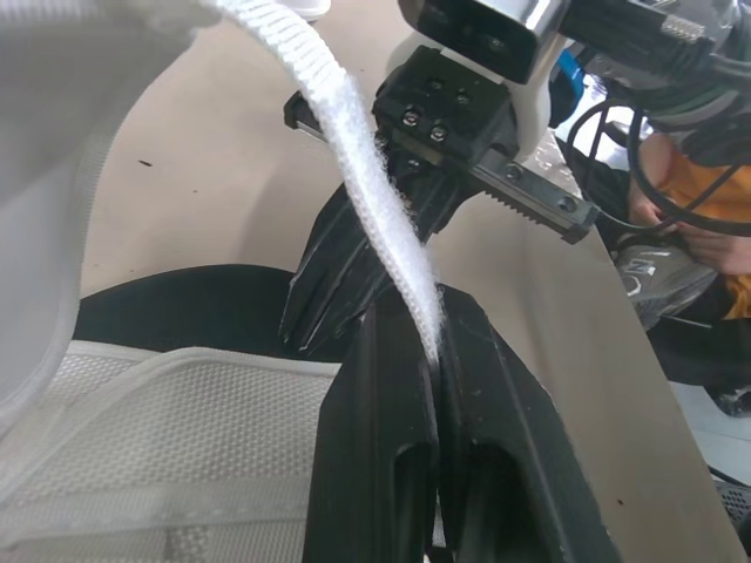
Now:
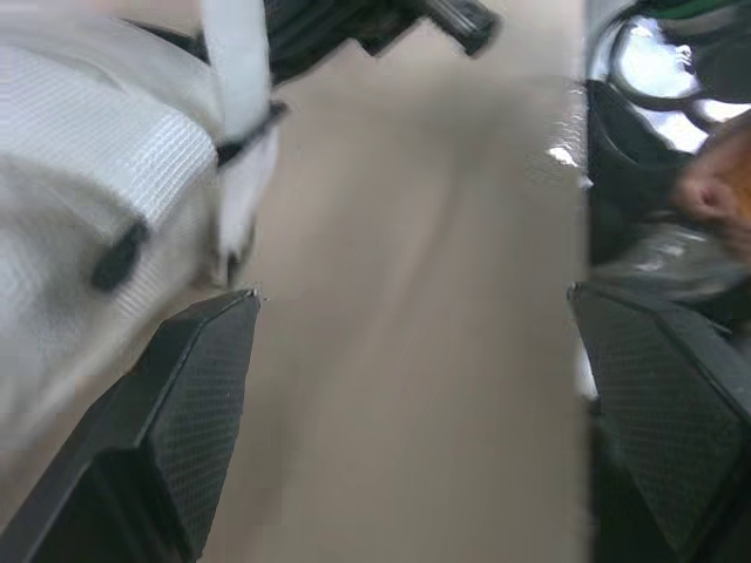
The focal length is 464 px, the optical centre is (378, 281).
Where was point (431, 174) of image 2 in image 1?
[511, 315]
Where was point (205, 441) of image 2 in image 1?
on the gripper
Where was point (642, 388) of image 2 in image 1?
on the gripper
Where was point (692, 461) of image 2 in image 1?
on the gripper
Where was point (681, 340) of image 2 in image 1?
on the gripper
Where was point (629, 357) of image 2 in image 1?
on the gripper
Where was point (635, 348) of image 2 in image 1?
on the gripper
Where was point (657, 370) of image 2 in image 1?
on the gripper
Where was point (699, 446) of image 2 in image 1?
on the gripper
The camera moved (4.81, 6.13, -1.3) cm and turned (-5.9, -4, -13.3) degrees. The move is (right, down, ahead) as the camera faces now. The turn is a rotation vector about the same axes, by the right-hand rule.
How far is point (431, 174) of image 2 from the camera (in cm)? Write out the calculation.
Same point in image 1: (511, 315)
Lens distortion: small
Without the rotation = (511, 315) rotated by (5.9, 4, 13.3) degrees = (540, 302)
Shift in y = 302 - 174 = 128 px
Pixels from centre = 302 - 281 = 21 px
Depth = (focal length * move down - pixels from centre * move ahead) / shift = (464 * 6.13 - 21 * (-1.3)) / 128 = (2844.32 - (-27.3)) / 128 = 2871.62 / 128 = 22.4 cm
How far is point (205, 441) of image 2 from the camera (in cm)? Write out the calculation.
Same point in image 1: it moves with the camera, so can't triangulate
Depth by eye ≈ 7.0 cm
